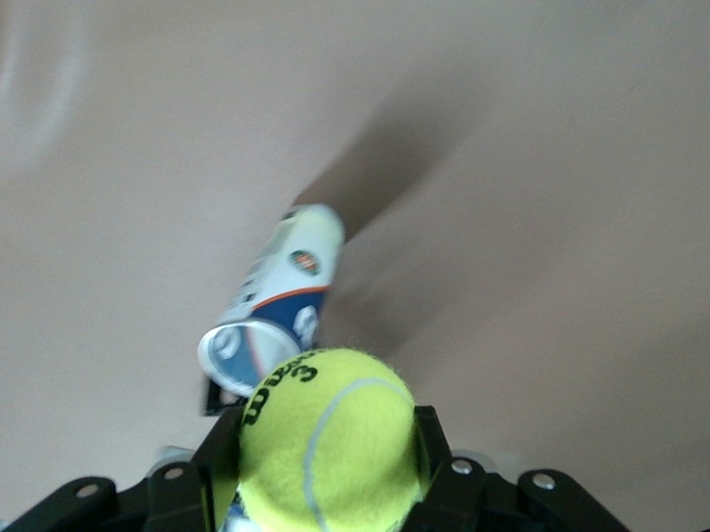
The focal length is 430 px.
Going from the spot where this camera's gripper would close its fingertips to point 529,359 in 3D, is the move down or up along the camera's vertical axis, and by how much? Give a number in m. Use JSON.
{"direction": "down", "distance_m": 0.059}

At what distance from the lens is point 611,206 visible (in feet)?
1.406

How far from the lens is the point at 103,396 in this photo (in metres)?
0.704

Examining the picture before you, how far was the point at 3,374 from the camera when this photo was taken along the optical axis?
703mm

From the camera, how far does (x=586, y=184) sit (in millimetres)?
419

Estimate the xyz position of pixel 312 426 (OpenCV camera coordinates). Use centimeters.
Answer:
(-1.4, 4.8, 12.9)

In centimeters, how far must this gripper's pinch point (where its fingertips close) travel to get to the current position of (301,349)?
15.5

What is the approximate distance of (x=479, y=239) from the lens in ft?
1.536

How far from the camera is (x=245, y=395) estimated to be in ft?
1.154

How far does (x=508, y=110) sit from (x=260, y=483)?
0.375 meters

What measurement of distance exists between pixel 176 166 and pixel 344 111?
194 mm

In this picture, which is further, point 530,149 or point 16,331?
point 16,331

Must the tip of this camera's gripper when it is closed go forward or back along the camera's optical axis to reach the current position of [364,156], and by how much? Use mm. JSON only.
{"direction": "forward", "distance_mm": 269}

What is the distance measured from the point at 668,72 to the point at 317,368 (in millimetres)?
401

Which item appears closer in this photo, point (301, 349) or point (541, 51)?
point (301, 349)

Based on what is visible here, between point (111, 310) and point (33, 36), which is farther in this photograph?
point (111, 310)

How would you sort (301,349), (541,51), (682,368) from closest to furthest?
1. (301,349)
2. (541,51)
3. (682,368)

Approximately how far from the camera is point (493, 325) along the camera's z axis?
0.529 m

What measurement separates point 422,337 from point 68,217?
46.1 centimetres

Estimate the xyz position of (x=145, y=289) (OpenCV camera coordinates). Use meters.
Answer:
(-0.280, 0.029, 0.565)

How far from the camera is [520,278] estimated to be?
0.488 meters

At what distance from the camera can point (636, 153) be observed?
15.64 inches

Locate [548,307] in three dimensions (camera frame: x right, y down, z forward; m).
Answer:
(0.226, 0.047, 0.505)

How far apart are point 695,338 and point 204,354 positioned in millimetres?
542

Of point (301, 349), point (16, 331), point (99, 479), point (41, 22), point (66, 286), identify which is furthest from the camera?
point (16, 331)

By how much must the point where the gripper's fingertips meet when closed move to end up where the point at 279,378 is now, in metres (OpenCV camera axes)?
(-0.016, -0.022, -0.018)

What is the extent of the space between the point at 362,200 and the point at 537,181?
0.582 feet
